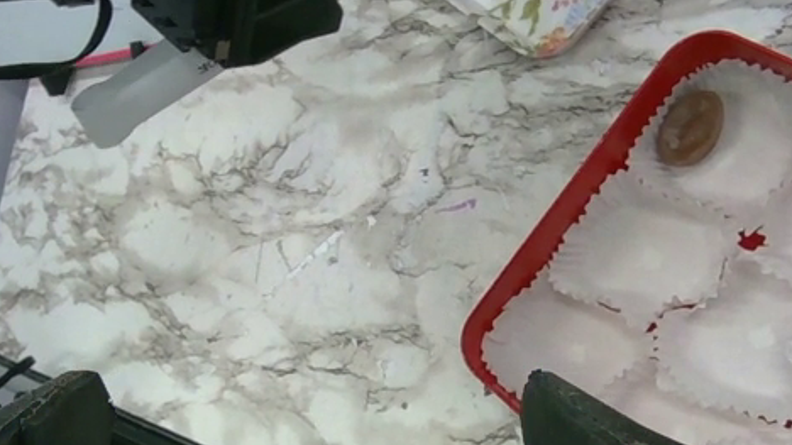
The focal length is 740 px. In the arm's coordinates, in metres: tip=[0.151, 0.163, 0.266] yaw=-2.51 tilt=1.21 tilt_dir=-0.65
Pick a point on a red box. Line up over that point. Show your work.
Red box: pixel (715, 46)
Spot straight below the gripper: (655, 437)
Error right in the image ≈ 0.056 m
Error up in the image ≈ 0.161 m
Image right, in the arm's axes = (cos(yaw), sin(yaw)) = (cos(-2.51), sin(-2.51)) = (-0.807, -0.590)
Image up, in the arm's axes = (-sin(yaw), cos(yaw)) = (0.590, -0.807)
Move = error right × image right + error up × image up = 0.056 × (-0.807, -0.590) + 0.161 × (0.590, -0.807) = (0.050, -0.163) m
Goal = tip + move = (0.151, 0.163) + (0.050, -0.163) = (0.201, 0.000) m
Length of the move = √(0.050² + (-0.163)²) = 0.170 m
Lined up already (within 0.02 m)? 0.170 ≥ 0.02, so no
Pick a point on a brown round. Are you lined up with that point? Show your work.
Brown round: pixel (689, 131)
Spot straight below the gripper: (655, 437)
Error right in the image ≈ 0.037 m
Error up in the image ≈ 0.138 m
Image right, in the arm's axes = (cos(yaw), sin(yaw)) = (cos(-2.51), sin(-2.51)) = (-0.807, -0.590)
Image up, in the arm's axes = (-sin(yaw), cos(yaw)) = (0.590, -0.807)
Move = error right × image right + error up × image up = 0.037 × (-0.807, -0.590) + 0.138 × (0.590, -0.807) = (0.052, -0.133) m
Goal = tip + move = (0.151, 0.163) + (0.052, -0.133) = (0.203, 0.030) m
Length of the move = √(0.052² + (-0.133)²) = 0.143 m
Lined up (within 0.02 m)? 0.143 ≥ 0.02, so no
